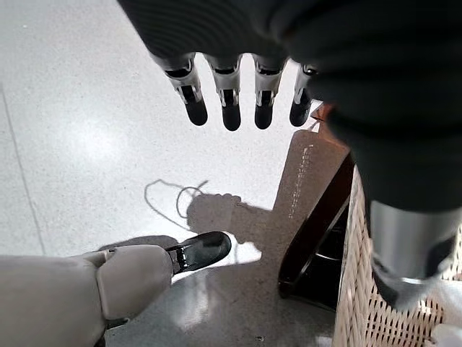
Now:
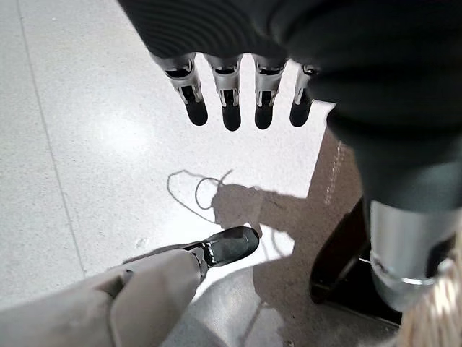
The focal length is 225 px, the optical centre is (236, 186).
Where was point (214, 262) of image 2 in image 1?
[186, 265]
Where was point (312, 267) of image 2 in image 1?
[280, 266]
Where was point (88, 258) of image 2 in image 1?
hidden
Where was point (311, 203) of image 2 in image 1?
[279, 207]
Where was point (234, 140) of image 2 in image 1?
[206, 149]
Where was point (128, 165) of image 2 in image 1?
[100, 173]
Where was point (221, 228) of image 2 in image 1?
[195, 234]
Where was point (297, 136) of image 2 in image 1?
[266, 146]
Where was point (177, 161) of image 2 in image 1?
[150, 169]
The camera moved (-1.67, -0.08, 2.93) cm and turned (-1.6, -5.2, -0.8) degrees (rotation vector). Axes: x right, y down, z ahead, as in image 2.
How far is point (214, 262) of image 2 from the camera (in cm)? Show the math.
Same point in image 1: (186, 265)
Lens distortion: small
Corrected for the turn = (186, 265) rotated by (1.6, 5.2, 0.8) degrees = (206, 256)
Shift in x = 206 - 214 = -8 px, too small to triangulate
Depth by eye ~ 46.3 cm
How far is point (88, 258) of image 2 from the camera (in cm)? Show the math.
Same point in image 1: hidden, so can't triangulate
Depth by eye ~ 47.1 cm
